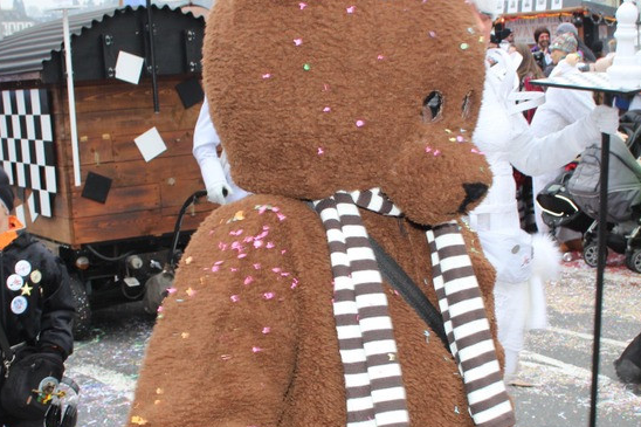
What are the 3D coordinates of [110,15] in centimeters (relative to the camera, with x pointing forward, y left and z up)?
(694, 135, 127)

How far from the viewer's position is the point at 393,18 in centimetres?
215

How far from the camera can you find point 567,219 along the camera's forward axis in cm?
934

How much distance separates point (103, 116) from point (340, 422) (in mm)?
5331

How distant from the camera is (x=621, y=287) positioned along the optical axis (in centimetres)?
864

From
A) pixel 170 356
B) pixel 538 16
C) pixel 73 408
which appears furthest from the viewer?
pixel 538 16

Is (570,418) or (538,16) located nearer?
(570,418)

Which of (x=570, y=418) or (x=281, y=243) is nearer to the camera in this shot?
(x=281, y=243)

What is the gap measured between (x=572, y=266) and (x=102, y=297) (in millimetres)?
4231

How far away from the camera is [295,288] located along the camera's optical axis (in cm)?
210

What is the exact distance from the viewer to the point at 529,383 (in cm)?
604

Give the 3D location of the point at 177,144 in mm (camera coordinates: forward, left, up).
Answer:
(7394, 985, 474)

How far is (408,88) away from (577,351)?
16.1ft

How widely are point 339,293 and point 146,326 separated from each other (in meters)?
6.07

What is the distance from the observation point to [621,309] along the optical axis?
25.8 ft

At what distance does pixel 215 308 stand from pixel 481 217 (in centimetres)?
238

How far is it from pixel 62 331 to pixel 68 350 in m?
0.08

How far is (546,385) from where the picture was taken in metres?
5.99

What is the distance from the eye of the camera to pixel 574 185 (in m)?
9.17

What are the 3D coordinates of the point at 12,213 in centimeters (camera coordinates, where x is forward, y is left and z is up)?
(425, 122, 0)

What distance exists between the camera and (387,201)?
2.17 m

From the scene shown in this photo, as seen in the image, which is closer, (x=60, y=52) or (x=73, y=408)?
(x=73, y=408)

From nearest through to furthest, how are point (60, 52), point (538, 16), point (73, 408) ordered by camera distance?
point (73, 408) < point (60, 52) < point (538, 16)
